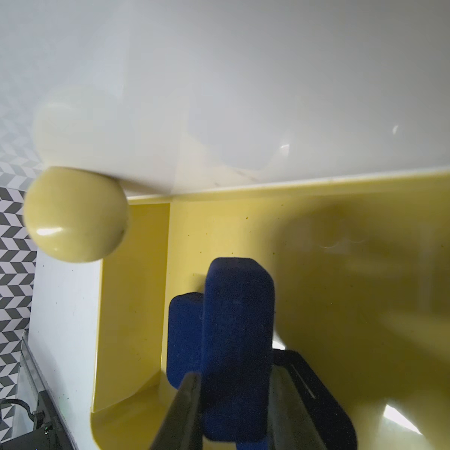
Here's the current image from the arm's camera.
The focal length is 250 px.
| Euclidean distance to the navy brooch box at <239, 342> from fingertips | 0.03 metres. |
